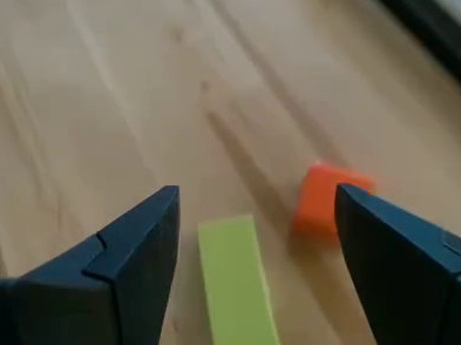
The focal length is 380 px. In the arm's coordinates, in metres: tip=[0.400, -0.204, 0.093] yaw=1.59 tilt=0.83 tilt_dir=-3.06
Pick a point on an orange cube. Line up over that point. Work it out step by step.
Orange cube: pixel (316, 209)
Where the gripper would land: (261, 253)
Offset right in the image ≈ 0.026 m
Offset up in the image ≈ 0.016 m
Image right, in the arm's axes = (cos(yaw), sin(yaw)) = (cos(1.59), sin(1.59)) = (-0.019, 1.000)
Image up, in the arm's axes = (-sin(yaw), cos(yaw)) = (-1.000, -0.019)
Move = offset right · image right + offset up · image up = 0.026 · (-0.019, 1.000) + 0.016 · (-1.000, -0.019) = (-0.016, 0.026) m
Goal = tip + move = (0.400, -0.204) + (-0.016, 0.026) = (0.384, -0.178) m
Distance to move = √((-0.016)² + 0.026²) = 0.031 m
Lined up already (within 0.02 m)? 0.031 ≥ 0.02, so no
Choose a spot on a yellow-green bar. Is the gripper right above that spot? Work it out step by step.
Yellow-green bar: pixel (239, 311)
Where the gripper would land: (261, 253)
Offset right in the image ≈ -0.010 m
Offset up in the image ≈ -0.026 m
Image right, in the arm's axes = (cos(yaw), sin(yaw)) = (cos(1.59), sin(1.59)) = (-0.019, 1.000)
Image up, in the arm's axes = (-sin(yaw), cos(yaw)) = (-1.000, -0.019)
Move = offset right · image right + offset up · image up = -0.010 · (-0.019, 1.000) + (-0.026) · (-1.000, -0.019) = (0.026, -0.010) m
Goal = tip + move = (0.400, -0.204) + (0.026, -0.010) = (0.426, -0.214) m
Distance to move = √(0.026² + (-0.010)²) = 0.028 m
Lined up (within 0.02 m)? 0.028 ≥ 0.02, so no
